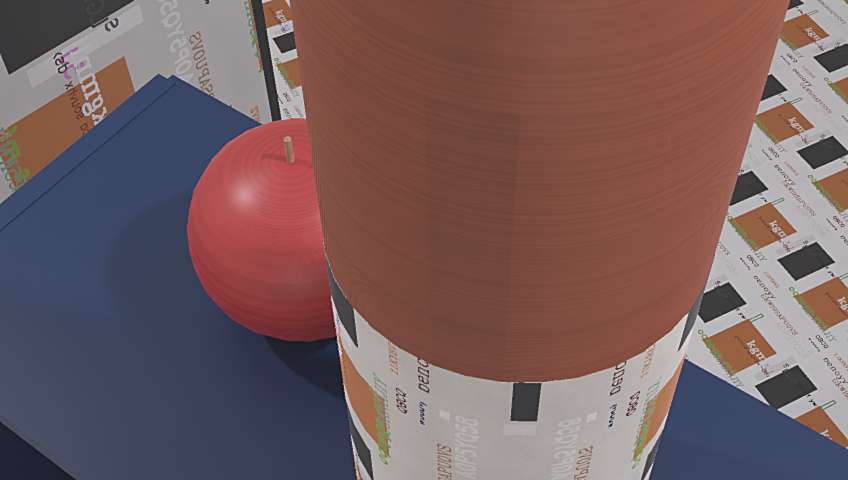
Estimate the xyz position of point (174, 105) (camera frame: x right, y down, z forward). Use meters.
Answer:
(-0.107, -0.058, 0.501)

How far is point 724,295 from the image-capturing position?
1938 millimetres

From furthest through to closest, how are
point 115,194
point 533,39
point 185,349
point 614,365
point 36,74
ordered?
1. point 36,74
2. point 115,194
3. point 185,349
4. point 614,365
5. point 533,39

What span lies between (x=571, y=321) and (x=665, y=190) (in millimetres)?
35

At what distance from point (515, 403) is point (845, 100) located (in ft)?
7.006

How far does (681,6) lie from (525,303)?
65mm

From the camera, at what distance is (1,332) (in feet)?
1.414

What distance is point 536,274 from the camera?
0.206m

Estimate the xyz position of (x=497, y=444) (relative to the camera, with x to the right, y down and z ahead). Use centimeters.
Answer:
(1.6, 4.5, 25.6)

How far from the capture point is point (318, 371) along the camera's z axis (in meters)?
0.418

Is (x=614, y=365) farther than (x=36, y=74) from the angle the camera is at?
No

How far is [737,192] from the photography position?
2073mm

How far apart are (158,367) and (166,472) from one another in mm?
42

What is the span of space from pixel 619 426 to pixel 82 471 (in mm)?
212

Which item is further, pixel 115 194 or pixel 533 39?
pixel 115 194

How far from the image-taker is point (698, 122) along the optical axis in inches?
7.28

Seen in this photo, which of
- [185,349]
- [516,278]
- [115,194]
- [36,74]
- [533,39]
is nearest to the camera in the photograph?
[533,39]

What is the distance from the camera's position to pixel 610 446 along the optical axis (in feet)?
0.879

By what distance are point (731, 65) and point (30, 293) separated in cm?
33.1

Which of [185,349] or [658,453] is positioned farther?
[185,349]

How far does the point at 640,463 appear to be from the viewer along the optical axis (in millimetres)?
294

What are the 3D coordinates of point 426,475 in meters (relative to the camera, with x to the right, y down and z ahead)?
(0.001, 0.057, 0.280)

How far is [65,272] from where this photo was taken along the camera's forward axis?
447mm
